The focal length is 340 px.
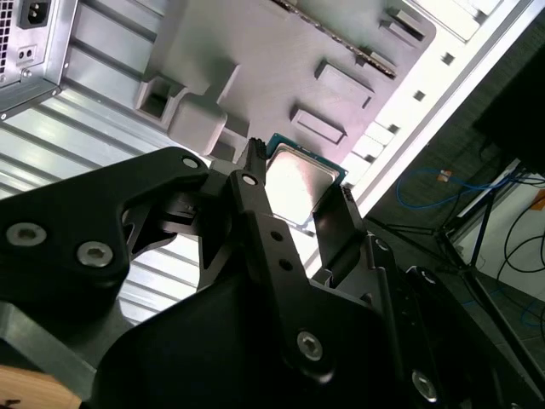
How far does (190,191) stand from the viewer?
0.349 feet

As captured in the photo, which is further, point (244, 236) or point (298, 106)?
point (298, 106)

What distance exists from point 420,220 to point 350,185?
3.898 feet

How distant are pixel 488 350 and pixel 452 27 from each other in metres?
0.304

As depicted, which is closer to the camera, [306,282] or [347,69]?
[306,282]

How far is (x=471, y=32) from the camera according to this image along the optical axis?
30.2 cm

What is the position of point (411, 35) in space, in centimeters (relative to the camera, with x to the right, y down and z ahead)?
(11.7, -14.0, 28.0)

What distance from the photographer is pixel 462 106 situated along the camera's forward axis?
3.857 ft

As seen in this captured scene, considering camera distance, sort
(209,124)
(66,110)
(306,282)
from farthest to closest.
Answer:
(66,110), (209,124), (306,282)

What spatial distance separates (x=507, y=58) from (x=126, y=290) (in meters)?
1.295

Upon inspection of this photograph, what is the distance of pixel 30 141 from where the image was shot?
1.185 ft

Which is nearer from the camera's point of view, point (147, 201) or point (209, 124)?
point (147, 201)

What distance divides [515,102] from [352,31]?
1.104 m

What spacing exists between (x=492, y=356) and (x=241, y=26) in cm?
29.6

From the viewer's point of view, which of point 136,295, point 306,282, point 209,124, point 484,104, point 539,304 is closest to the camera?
point 306,282

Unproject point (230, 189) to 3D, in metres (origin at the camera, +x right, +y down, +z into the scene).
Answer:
(-0.013, -0.004, 0.108)

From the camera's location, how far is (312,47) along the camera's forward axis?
303 millimetres

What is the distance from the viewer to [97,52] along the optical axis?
31.3cm

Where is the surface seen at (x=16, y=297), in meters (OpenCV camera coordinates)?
(-0.046, 0.017, 0.060)

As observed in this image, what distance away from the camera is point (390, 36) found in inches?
11.72

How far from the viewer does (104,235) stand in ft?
0.231

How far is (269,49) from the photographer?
305 mm

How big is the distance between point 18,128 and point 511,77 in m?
1.362
